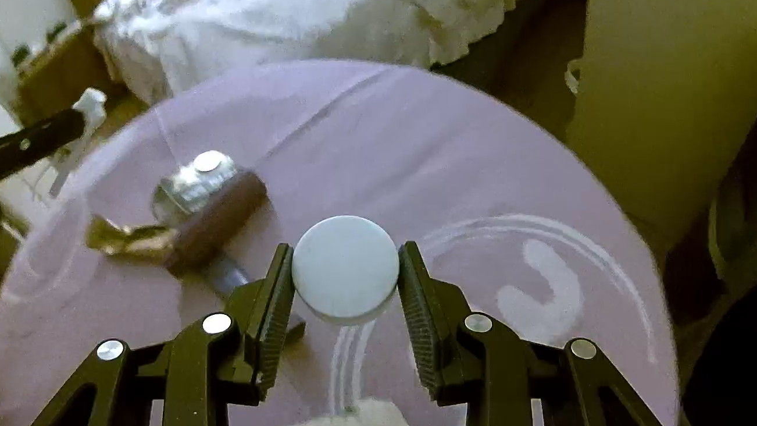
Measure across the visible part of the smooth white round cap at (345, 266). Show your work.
Actual span ≈ 3.6 cm
Opposite edges: (345, 215), (345, 323)
Apparent span = 323 - 215 = 108 px
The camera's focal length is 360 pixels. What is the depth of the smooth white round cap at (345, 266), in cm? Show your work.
Distance = focal length * actual span / apparent span = 360 * 3.6 / 108 = 12.0 cm
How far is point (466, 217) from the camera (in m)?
0.193
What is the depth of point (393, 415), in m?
0.125
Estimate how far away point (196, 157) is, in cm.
29.5
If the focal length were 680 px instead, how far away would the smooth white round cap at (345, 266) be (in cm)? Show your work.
Distance = focal length * actual span / apparent span = 680 * 3.6 / 108 = 22.7 cm
